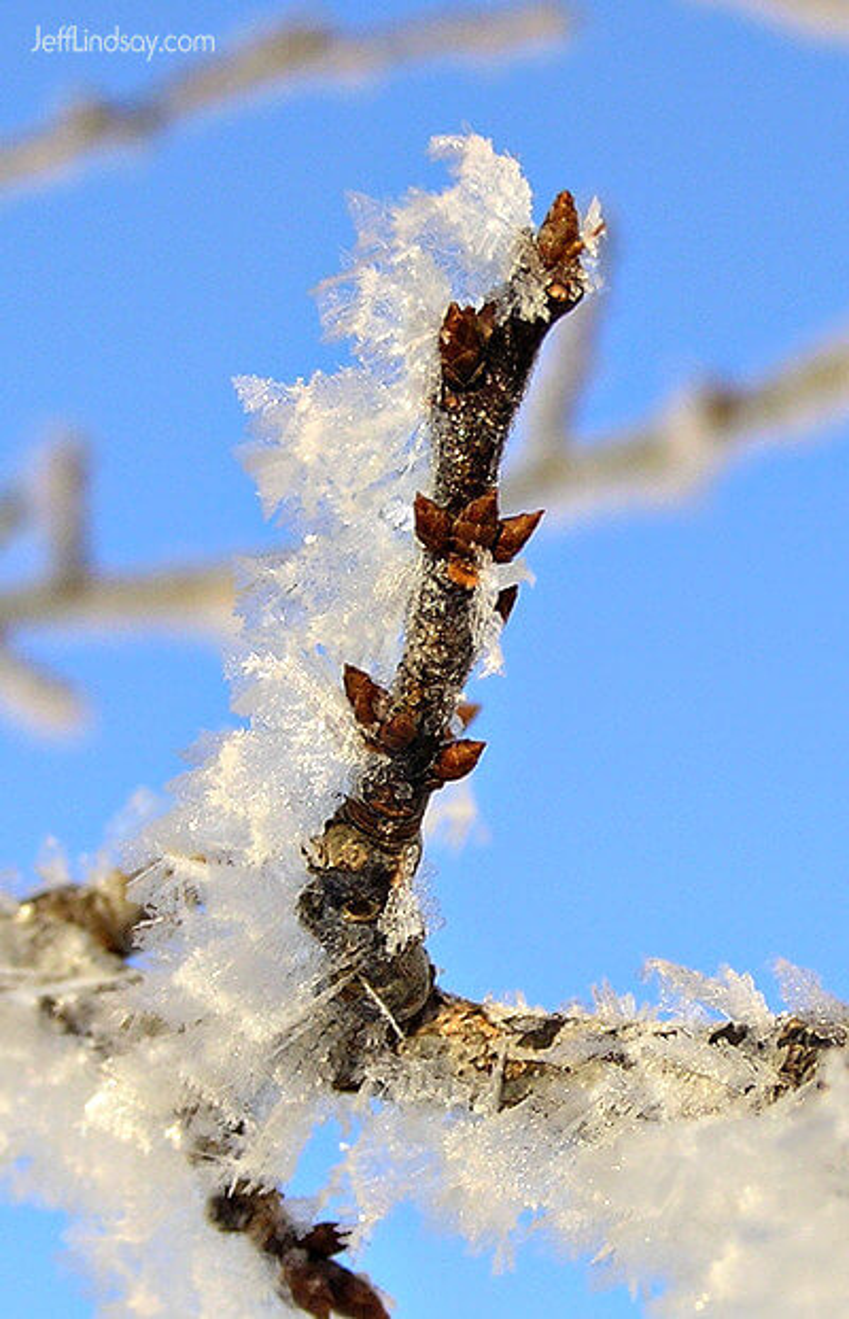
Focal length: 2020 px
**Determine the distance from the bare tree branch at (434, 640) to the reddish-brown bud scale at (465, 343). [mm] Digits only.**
17

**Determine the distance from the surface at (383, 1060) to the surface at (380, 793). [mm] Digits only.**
20

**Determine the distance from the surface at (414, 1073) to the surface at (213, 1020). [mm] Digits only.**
14

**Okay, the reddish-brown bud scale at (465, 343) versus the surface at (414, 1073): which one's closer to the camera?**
reddish-brown bud scale at (465, 343)

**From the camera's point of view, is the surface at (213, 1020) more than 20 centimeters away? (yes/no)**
No

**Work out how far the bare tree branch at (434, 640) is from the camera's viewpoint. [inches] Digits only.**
4.2

